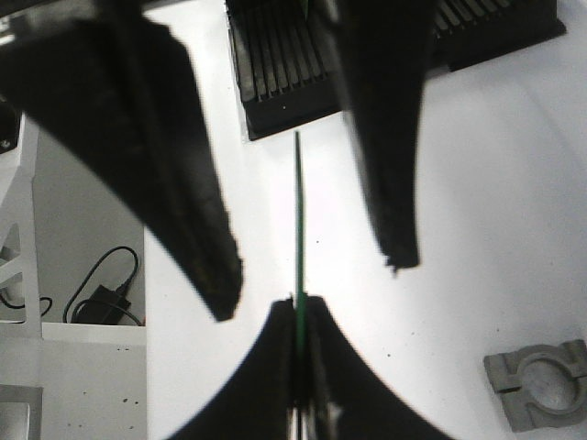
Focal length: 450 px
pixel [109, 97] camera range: 7.5 centimeters
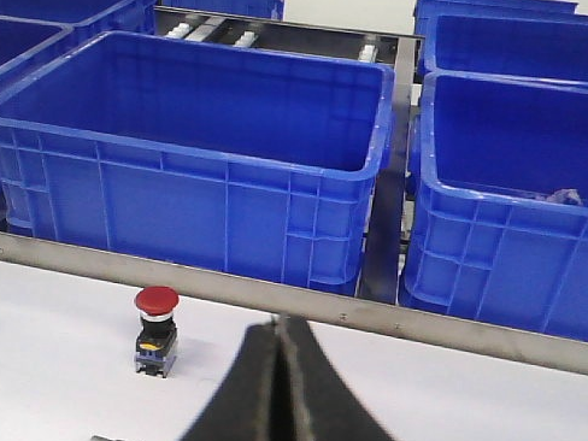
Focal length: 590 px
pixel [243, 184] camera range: 57.6 centimeters
